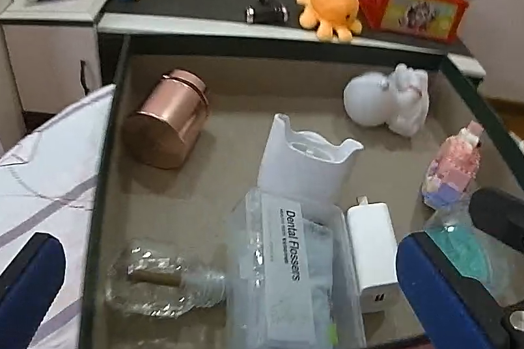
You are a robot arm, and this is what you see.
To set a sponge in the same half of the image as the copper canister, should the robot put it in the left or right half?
Left
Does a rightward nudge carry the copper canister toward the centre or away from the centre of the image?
Toward the centre
